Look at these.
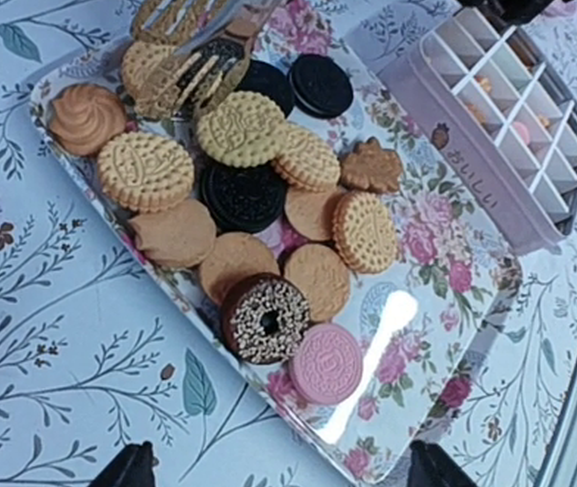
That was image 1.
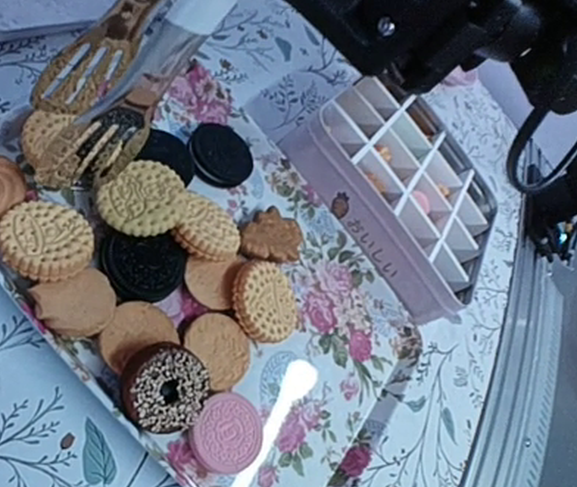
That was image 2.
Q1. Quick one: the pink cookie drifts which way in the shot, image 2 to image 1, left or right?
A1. right

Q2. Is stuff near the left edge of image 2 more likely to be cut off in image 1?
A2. no

